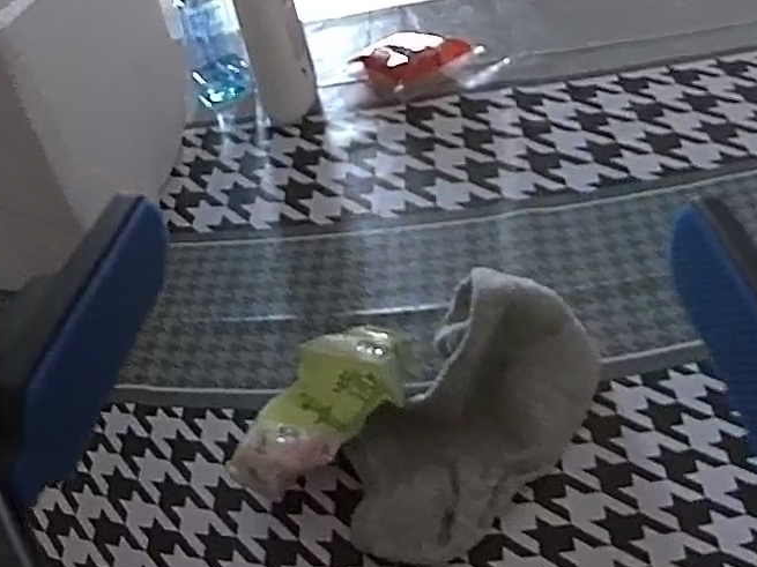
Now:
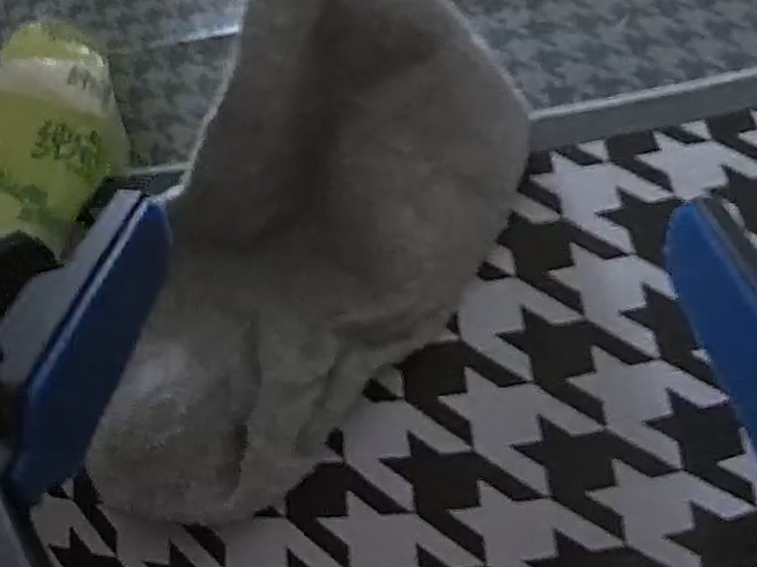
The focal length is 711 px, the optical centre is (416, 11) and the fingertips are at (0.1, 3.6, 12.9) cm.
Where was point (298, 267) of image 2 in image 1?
[480, 435]
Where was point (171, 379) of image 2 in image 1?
[411, 491]
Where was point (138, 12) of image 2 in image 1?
[344, 290]
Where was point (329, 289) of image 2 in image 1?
[497, 445]
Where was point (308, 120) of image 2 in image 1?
[493, 363]
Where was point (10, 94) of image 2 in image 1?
[323, 354]
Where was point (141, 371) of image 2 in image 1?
[395, 488]
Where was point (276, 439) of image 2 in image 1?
[470, 517]
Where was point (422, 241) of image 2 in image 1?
[547, 421]
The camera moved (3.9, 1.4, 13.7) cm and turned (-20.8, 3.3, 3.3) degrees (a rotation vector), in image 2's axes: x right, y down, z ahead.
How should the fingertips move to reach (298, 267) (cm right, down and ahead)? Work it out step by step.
In image 1: (480, 435)
Lens distortion: too large to triangulate
Estimated depth ≈ 13.3 cm
Right of the camera ≈ -2.3 cm
Down from the camera ≈ 5.1 cm
From the fingertips = (right, down, depth) - fingertips = (-2.3, 5.1, 13.3) - (0.1, 3.6, 12.9) = (-2.4, 1.5, 0.4) cm
Between the fingers? maybe
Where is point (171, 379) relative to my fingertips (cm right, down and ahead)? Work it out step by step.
In image 1: (411, 491)
Lens distortion: too large to triangulate
Estimated depth ≈ 11.6 cm
Right of the camera ≈ -4.7 cm
Down from the camera ≈ 7.0 cm
From the fingertips = (right, down, depth) - fingertips = (-4.7, 7.0, 11.6) - (0.1, 3.6, 12.9) = (-4.8, 3.4, -1.3) cm
Between the fingers? no
